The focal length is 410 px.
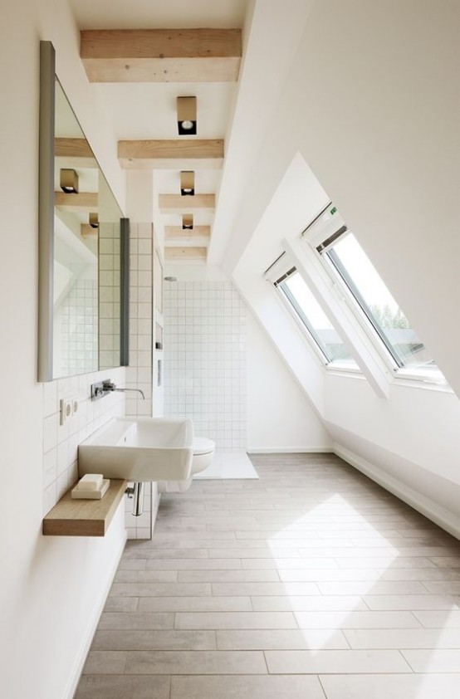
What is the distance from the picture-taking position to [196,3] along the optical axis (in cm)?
159

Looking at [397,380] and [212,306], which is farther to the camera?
[212,306]

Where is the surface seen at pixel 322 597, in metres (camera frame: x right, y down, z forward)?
(0.49, 1.31, 2.18)

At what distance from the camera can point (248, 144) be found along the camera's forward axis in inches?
89.2

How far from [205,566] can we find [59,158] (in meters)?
2.26

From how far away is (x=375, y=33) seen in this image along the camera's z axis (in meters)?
1.12

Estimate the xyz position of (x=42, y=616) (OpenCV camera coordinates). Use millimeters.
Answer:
(-593, 846, 1305)

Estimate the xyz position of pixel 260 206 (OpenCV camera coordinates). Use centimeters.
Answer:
(20, -95, 274)

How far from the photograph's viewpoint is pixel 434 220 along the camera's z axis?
50.5 inches

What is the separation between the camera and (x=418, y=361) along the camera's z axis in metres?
2.79

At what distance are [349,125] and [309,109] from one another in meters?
0.29

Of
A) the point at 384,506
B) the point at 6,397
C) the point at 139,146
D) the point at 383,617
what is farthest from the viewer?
the point at 384,506

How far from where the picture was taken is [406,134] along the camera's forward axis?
3.88 ft

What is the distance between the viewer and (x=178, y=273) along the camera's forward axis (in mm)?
5184

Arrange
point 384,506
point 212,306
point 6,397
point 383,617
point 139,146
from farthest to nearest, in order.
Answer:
point 212,306
point 384,506
point 139,146
point 383,617
point 6,397

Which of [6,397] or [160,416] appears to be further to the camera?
[160,416]

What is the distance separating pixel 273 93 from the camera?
182 centimetres

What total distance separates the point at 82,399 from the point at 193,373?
333cm

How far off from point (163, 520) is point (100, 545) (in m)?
1.09

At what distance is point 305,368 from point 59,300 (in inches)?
148

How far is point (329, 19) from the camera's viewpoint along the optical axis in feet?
4.24

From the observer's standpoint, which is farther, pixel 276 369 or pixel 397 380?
pixel 276 369

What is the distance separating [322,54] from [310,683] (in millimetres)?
2300
